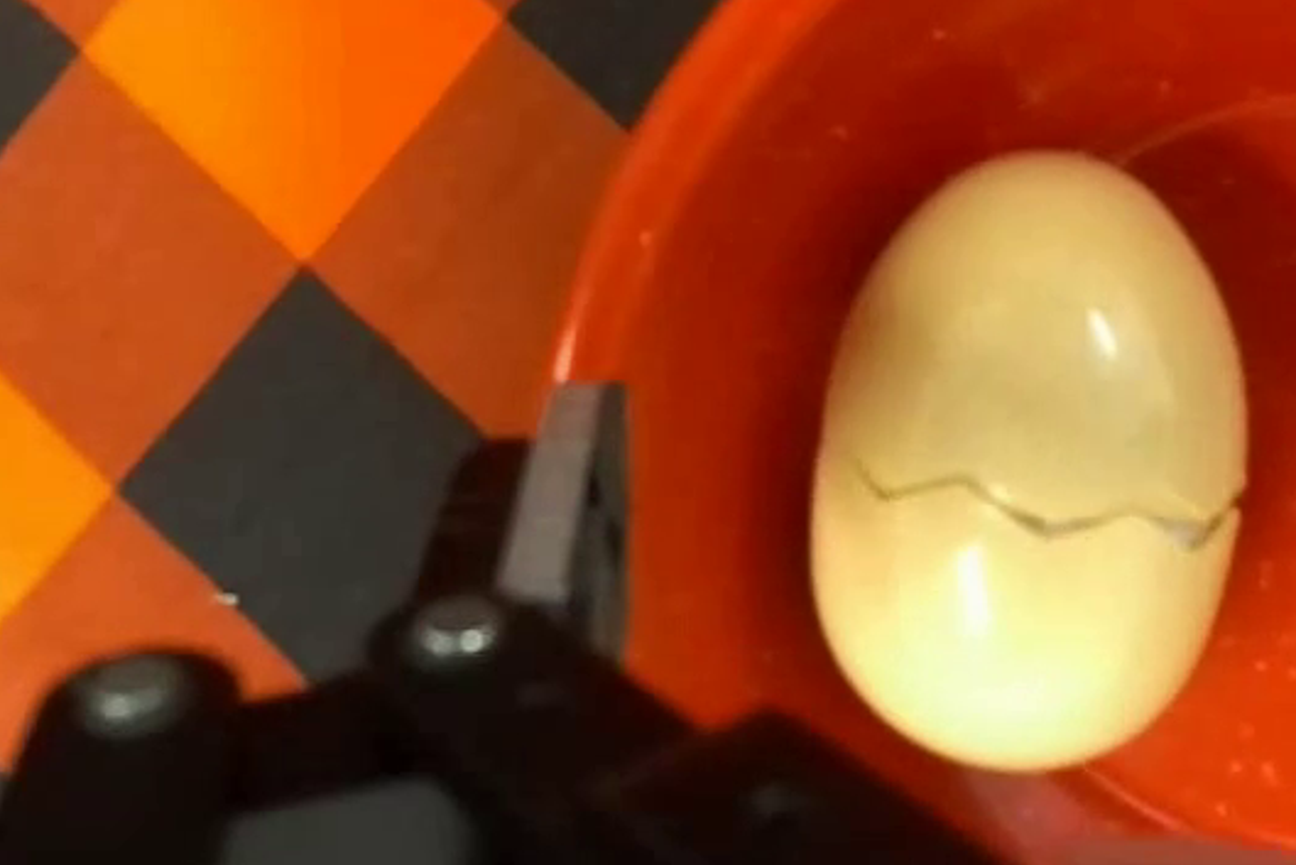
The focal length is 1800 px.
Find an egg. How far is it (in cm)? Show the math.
Pixel: (1037, 410)
Edge pixels: (987, 769), (1075, 155)
Size in pixels = √((1075 − 987)² + (769 − 155)²) = 620 px
Real size ≈ 6.1 cm
Distance from the camera = focal length × real size / size in pixels = 1800 × 6.1 / 620 = 17.7 cm
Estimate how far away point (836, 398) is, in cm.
18.4
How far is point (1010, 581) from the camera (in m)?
0.168
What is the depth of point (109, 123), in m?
0.229
